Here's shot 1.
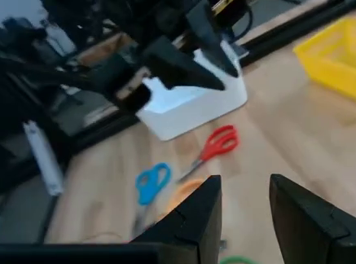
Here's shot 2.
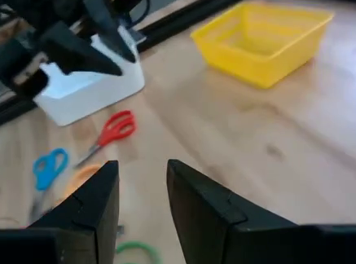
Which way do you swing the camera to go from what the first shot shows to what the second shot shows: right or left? Right
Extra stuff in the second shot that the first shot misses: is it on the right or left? Right
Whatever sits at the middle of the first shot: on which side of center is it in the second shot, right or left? Left
